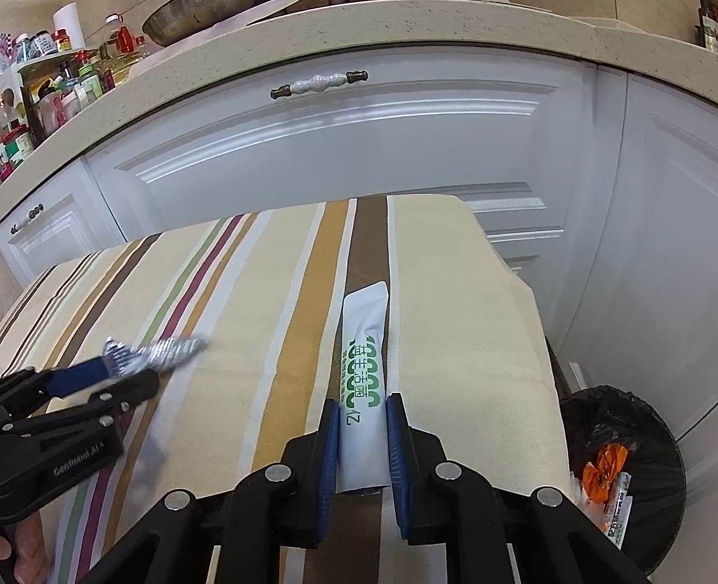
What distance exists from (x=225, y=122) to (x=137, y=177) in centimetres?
17.2

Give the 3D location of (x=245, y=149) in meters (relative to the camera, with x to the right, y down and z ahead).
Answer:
(-0.154, -0.198, 0.407)

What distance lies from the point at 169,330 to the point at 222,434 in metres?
0.111

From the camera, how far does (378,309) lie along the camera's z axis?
0.494 feet

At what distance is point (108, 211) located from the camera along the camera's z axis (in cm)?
43.0

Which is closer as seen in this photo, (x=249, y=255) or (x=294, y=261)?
(x=294, y=261)

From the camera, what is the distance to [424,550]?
0.310ft

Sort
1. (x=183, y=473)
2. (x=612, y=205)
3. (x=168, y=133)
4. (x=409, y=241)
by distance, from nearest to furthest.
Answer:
(x=183, y=473) < (x=409, y=241) < (x=168, y=133) < (x=612, y=205)

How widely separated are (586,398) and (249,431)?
40.3 cm

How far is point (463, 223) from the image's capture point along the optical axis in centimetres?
26.2

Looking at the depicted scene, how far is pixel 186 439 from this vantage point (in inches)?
5.77

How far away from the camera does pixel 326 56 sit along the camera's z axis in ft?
1.080

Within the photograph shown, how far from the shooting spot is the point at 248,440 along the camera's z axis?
0.470 feet

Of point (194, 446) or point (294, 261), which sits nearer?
point (194, 446)

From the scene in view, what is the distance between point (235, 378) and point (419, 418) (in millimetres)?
104

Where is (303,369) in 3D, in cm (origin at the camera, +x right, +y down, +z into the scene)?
(-3.0, 4.1, 17.2)

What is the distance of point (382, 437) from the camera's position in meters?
0.101

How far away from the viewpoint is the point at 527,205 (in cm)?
49.0

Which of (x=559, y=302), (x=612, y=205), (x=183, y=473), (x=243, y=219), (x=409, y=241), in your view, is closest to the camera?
(x=183, y=473)

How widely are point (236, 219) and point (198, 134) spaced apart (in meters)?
0.168

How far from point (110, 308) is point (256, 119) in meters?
0.290

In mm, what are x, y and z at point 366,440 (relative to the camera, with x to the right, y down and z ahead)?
(2, 48, 100)

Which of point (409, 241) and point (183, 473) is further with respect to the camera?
point (409, 241)
